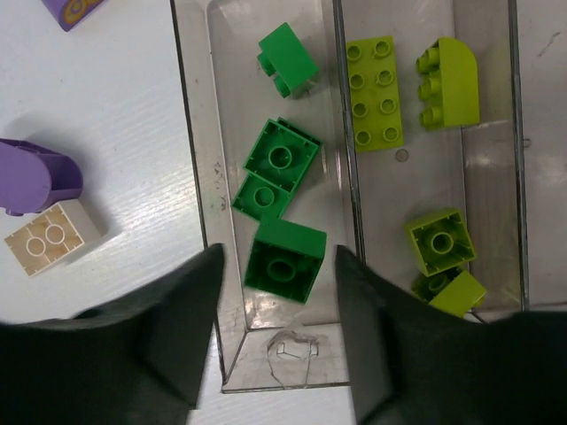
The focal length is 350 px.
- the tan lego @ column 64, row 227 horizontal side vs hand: left
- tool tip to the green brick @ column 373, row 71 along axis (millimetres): 109
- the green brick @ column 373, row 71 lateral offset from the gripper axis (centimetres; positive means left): -5
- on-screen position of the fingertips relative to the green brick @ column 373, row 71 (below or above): below
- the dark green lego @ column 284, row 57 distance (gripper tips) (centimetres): 11
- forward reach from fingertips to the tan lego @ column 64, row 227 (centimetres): 5
